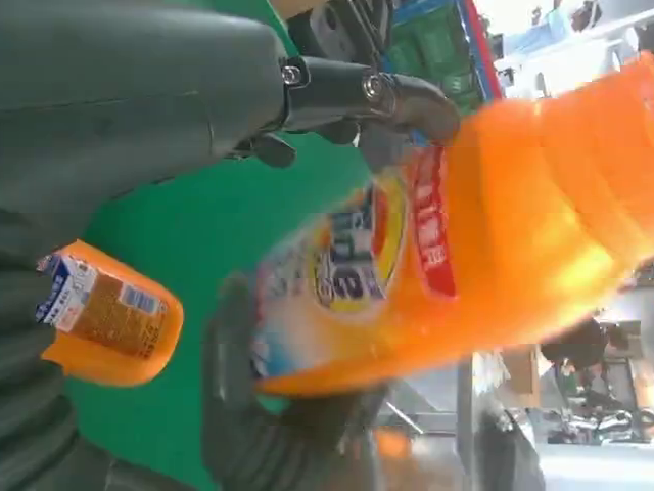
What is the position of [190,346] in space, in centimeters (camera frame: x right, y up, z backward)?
(-13.5, -10.1, -45.0)

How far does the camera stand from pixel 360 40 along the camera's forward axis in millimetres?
922

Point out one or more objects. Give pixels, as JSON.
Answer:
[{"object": "held bottle", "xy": [494, 235]}]

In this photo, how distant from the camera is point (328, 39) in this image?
815mm

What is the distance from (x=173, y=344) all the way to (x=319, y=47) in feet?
1.93

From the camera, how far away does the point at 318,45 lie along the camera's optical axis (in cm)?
76.7

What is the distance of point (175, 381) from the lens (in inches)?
16.90

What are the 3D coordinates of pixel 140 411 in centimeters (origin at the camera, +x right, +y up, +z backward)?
(-16.5, -14.8, -40.3)

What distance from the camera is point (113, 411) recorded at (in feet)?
1.27

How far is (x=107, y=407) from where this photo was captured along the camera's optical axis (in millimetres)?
384

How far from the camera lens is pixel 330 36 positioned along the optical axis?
826 mm

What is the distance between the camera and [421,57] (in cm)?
255.4
